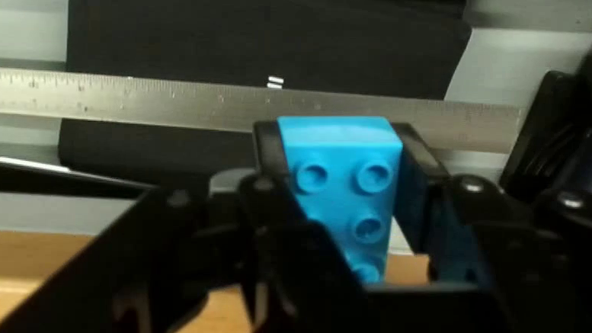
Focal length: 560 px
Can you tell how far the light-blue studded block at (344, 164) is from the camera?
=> 0.153 m.
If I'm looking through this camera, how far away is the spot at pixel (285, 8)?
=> 0.330 m.
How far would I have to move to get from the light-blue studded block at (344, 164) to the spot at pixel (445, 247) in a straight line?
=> 0.033 m.
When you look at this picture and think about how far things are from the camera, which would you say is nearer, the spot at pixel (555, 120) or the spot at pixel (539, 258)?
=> The spot at pixel (539, 258).
